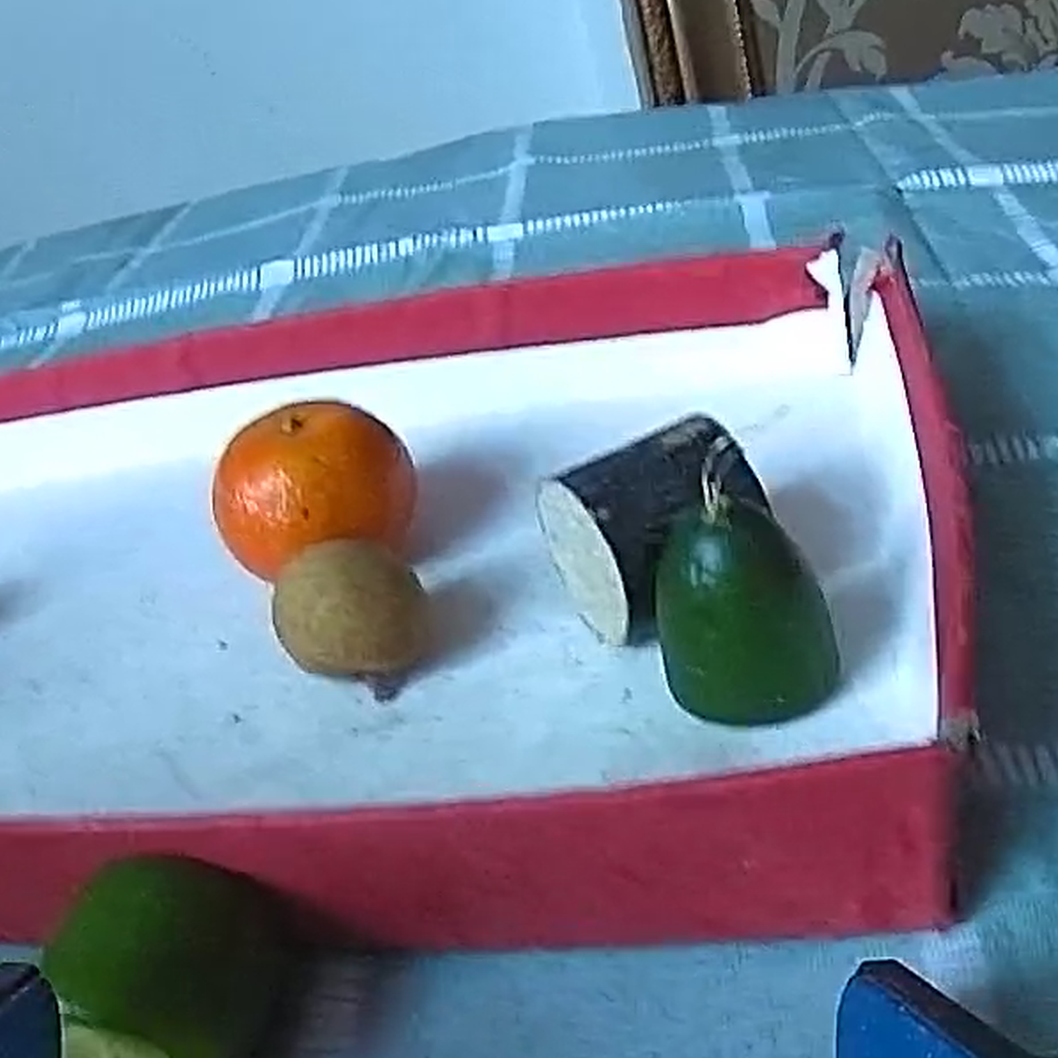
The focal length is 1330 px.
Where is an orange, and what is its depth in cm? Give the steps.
Position in the image: (302, 477)
Endpoints: (213, 507), (409, 460)
Apparent size = sqrt((409 - 213)**2 + (507 - 460)**2) = 202 px
True size ~ 4.3 cm
Distance from the camera = focal length * true size / apparent size = 1330 * 4.3 / 202 = 28.3 cm
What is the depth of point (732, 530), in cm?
20.6
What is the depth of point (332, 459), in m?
0.270
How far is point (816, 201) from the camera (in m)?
0.435
